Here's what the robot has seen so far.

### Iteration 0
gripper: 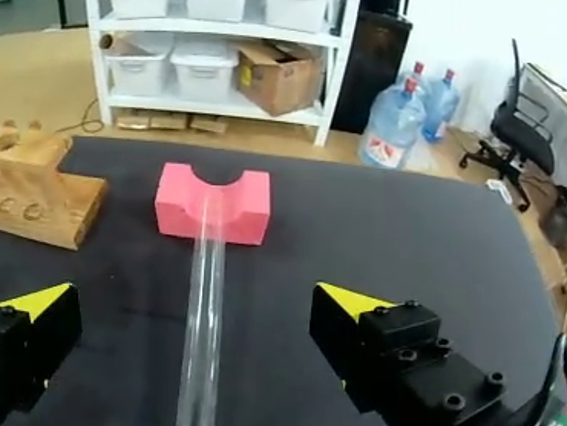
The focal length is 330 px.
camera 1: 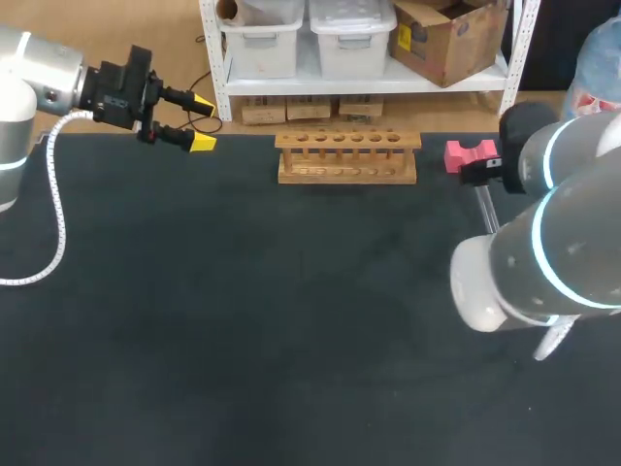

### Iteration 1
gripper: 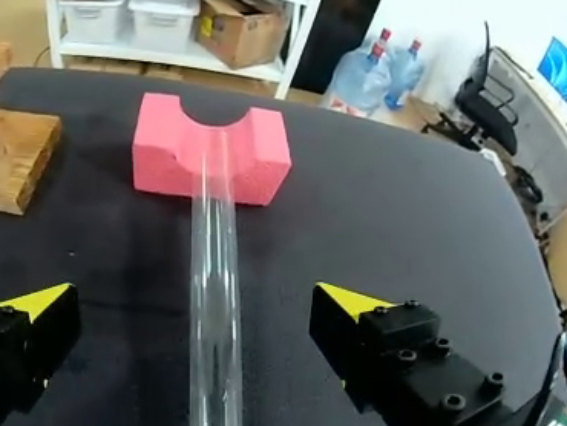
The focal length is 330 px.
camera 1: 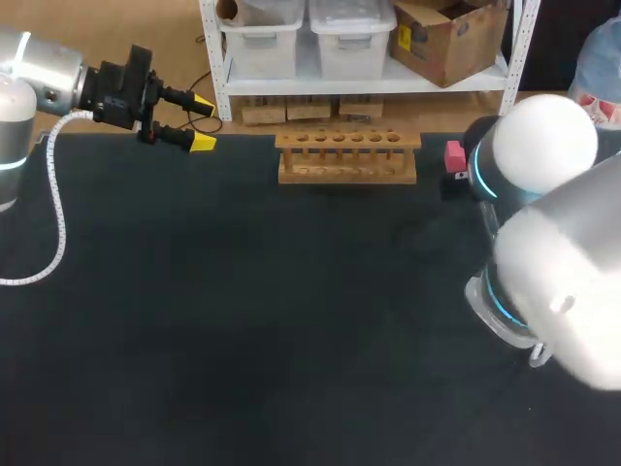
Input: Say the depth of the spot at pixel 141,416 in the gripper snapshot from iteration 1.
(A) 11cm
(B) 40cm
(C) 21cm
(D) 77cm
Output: A

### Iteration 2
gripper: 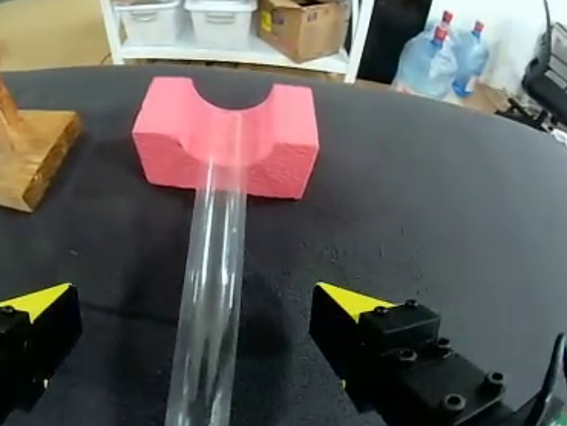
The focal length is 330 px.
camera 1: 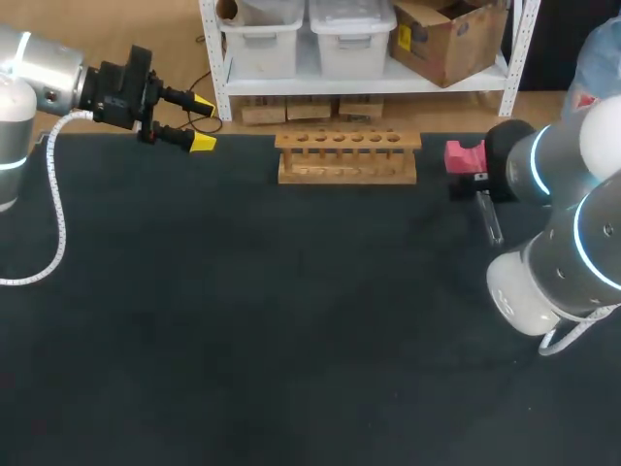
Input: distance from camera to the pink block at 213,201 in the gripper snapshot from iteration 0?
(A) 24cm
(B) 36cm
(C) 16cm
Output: A
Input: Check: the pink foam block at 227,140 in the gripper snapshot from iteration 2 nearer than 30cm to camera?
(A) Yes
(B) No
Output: A
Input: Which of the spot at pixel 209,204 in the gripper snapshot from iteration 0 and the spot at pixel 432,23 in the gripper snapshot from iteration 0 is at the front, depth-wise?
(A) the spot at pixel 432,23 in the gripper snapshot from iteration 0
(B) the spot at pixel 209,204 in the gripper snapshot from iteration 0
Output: B
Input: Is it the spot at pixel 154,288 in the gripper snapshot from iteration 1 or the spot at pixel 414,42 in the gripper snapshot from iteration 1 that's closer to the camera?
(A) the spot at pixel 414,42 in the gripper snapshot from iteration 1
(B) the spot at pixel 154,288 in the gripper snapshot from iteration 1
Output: B
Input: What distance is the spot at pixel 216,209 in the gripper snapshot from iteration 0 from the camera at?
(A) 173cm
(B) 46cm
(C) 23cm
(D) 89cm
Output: C
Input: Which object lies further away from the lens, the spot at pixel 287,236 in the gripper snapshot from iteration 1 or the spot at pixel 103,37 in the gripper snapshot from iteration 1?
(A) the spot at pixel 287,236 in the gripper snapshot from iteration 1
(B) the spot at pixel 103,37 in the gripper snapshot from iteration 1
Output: B
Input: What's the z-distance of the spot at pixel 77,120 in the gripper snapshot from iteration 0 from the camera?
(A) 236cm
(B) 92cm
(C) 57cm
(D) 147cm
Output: D
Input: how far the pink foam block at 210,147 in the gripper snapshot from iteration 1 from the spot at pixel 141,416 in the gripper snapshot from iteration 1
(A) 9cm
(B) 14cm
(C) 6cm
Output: B
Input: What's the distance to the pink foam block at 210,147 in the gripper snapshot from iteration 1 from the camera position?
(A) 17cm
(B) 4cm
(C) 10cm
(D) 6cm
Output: A
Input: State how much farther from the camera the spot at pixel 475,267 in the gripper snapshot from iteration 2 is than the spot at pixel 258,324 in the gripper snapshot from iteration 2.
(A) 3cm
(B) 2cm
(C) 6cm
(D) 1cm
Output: A
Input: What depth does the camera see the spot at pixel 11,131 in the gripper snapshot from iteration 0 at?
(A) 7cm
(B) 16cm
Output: B
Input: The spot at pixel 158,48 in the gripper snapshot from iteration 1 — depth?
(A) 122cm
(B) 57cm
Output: A
